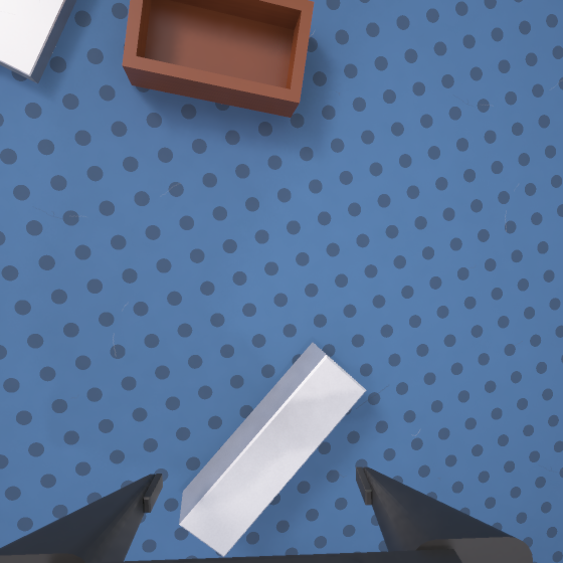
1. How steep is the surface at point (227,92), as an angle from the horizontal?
89°.
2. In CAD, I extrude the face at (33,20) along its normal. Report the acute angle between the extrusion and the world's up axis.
0°.
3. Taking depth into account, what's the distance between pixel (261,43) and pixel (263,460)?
0.179 m.
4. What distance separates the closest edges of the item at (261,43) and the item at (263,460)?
0.105 m.
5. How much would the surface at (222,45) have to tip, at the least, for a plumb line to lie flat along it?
90°.
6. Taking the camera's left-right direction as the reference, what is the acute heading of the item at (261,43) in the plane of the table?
8°.
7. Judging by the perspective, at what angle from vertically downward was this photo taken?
10°.
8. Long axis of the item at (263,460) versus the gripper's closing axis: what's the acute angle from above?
47°.
